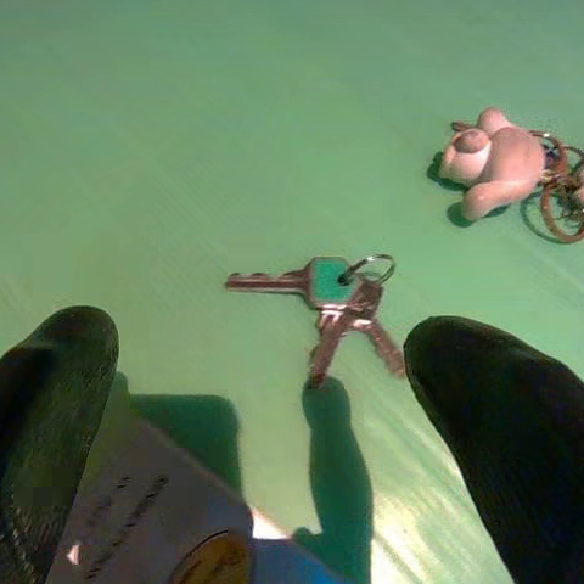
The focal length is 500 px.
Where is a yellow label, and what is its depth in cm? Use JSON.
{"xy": [220, 560], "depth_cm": 13.7}
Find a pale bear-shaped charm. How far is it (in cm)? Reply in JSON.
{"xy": [497, 157], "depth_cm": 19.6}
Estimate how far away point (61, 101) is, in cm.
23.8
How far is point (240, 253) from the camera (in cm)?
19.2
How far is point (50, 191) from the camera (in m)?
0.210
